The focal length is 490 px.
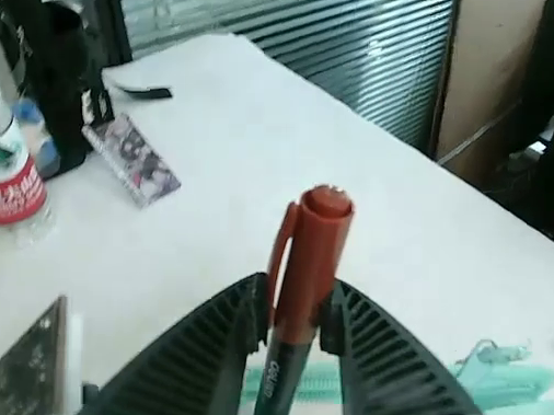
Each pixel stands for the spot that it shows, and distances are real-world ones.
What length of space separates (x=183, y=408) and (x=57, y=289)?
35.9 cm

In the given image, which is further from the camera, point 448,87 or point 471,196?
point 448,87

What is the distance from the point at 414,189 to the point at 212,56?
1.099 ft

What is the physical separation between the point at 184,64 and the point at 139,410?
615 mm

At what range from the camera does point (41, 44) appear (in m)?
0.453

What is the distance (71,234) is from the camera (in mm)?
447

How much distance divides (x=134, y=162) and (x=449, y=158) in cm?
103.0

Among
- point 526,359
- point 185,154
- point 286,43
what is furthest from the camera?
point 286,43

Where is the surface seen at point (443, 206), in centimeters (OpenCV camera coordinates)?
(16.7, -0.1, 48.5)

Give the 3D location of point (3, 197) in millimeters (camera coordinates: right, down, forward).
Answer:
(-211, -8, 397)

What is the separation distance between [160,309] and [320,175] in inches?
8.33

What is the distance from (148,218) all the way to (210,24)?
443 millimetres

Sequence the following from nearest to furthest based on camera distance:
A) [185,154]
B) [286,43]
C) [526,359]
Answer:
[526,359], [185,154], [286,43]

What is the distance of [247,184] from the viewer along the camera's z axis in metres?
0.501

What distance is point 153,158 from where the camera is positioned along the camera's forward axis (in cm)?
50.3

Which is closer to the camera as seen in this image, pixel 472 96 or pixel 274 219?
pixel 274 219

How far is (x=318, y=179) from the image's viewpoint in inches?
20.05

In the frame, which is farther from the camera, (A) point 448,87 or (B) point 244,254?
(A) point 448,87

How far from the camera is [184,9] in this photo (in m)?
0.749

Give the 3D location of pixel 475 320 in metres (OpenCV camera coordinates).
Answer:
(0.164, 0.093, 0.398)

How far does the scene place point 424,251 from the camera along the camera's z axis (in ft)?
1.459

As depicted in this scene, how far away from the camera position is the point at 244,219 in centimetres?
46.8

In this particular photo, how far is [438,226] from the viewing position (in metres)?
0.466
